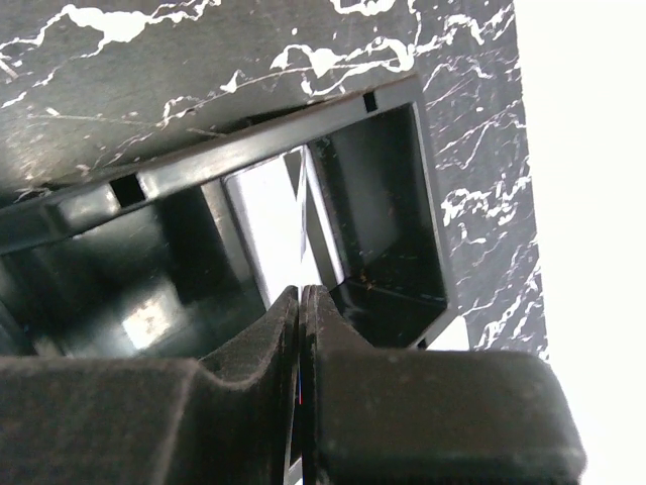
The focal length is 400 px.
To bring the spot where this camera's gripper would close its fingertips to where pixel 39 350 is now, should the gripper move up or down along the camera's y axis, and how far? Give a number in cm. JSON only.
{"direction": "down", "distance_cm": 2.3}

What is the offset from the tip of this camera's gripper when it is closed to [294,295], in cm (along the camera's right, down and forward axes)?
(-0.1, -0.1, -2.2)

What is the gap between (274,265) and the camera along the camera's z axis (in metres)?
0.212

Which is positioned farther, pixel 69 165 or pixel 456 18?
pixel 456 18

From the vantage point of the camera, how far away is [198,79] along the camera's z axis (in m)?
0.180

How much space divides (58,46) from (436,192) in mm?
160

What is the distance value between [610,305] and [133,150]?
0.519m

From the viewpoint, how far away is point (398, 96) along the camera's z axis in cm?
15.3

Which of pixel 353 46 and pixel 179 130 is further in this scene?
pixel 353 46

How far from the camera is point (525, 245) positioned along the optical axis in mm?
438

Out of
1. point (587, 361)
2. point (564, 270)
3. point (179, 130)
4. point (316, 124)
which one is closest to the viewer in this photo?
point (316, 124)

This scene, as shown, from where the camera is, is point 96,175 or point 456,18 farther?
point 456,18

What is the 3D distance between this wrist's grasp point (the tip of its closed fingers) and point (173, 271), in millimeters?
68

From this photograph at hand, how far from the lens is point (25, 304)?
146 millimetres

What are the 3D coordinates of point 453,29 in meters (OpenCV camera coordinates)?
(0.100, -0.167, 0.304)

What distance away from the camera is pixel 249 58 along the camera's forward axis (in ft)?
0.641

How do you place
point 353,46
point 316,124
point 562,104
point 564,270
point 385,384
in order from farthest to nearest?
1. point 564,270
2. point 562,104
3. point 353,46
4. point 316,124
5. point 385,384

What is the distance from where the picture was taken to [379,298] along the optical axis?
0.732 feet

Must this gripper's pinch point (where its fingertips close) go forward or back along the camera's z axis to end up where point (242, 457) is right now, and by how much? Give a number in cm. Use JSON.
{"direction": "back", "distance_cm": 10.3}

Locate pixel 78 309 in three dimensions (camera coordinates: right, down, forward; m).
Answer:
(-0.098, 0.025, 0.157)

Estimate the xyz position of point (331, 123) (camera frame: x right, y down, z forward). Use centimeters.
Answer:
(0.3, -4.1, 13.3)

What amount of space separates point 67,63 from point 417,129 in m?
0.138

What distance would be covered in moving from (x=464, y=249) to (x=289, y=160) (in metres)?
0.211

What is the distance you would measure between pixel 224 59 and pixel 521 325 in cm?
42.9

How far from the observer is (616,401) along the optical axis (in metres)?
0.515

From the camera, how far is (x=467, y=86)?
32.6 centimetres

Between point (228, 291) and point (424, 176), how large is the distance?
110mm
